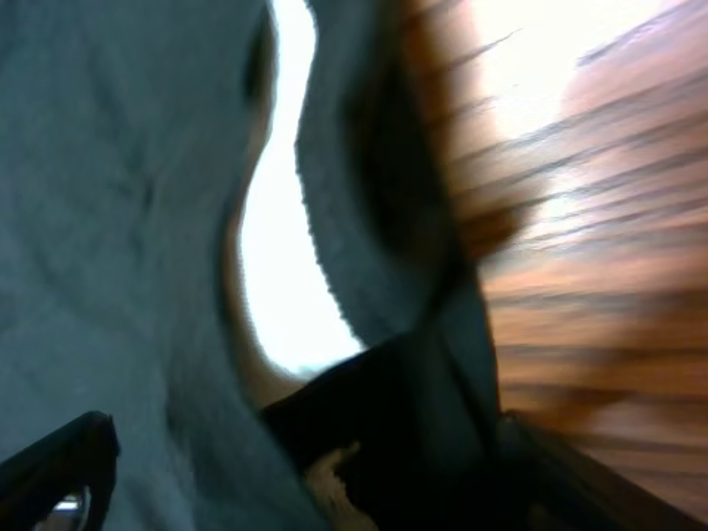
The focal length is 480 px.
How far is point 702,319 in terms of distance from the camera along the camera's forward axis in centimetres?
8.0

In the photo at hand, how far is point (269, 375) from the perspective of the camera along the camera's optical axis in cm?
11.8

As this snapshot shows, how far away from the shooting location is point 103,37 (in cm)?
11.4

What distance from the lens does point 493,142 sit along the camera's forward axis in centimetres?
8.7

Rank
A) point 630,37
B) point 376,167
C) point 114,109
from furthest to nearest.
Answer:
point 114,109 > point 376,167 > point 630,37

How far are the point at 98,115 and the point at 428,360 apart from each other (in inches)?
4.15

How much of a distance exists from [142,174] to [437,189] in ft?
0.253

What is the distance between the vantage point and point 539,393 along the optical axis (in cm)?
9.5

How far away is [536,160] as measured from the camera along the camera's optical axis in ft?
0.277

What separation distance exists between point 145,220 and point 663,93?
113mm

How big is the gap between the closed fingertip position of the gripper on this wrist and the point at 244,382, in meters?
0.033

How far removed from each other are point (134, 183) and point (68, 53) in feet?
0.131

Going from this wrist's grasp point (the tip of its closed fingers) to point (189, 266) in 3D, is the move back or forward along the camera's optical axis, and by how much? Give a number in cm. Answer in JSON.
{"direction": "forward", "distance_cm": 2.6}

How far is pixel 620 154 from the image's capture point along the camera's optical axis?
7.9 centimetres

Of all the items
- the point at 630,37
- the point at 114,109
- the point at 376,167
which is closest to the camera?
the point at 630,37

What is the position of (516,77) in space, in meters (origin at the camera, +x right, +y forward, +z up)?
(0.027, 0.082, 0.031)

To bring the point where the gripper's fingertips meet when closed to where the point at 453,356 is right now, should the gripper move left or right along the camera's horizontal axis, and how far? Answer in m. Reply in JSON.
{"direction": "right", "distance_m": 0.030}

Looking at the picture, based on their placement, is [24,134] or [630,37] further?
[24,134]

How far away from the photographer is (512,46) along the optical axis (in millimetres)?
82

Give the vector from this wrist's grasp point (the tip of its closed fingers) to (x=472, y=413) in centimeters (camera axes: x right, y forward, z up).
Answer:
(3.4, 0.6, 0.4)

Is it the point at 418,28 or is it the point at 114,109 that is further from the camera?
the point at 114,109

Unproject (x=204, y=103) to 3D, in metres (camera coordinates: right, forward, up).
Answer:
(-0.035, 0.108, 0.038)

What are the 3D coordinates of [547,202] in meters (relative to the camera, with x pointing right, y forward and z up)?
(0.033, 0.085, 0.011)

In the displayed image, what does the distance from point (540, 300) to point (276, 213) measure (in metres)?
0.057

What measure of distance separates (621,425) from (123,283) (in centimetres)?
12.4

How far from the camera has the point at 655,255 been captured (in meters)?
0.080

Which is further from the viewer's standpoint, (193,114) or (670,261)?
(193,114)
